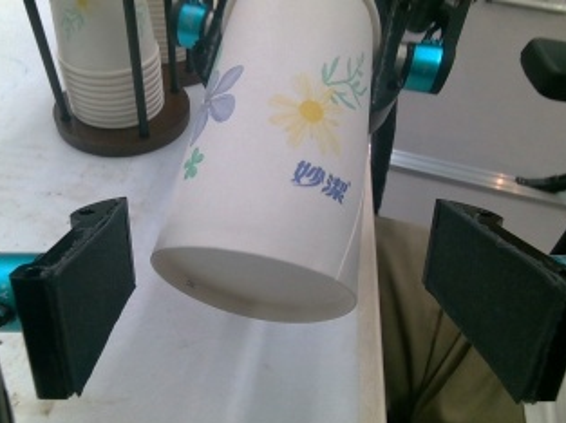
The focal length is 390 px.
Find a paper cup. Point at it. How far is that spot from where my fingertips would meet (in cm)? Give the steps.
Where the fingertips would meet: pixel (277, 242), depth ≈ 11.4 cm
Paper cup: pixel (255, 250), depth ≈ 8.3 cm
Forward = object depth - fingertip depth = 8.3 - 11.4 = -3.1 cm
Right of the fingertips ≈ -0.7 cm
Down from the fingertips ≈ 0.0 cm
Straight-line distance = √(forward² + right² + down²) = √((-3.1)² + (-0.7)² + 0.0²) = 3.2 cm
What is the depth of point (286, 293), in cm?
10.1
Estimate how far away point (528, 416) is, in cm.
25.7
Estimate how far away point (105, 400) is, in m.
0.18
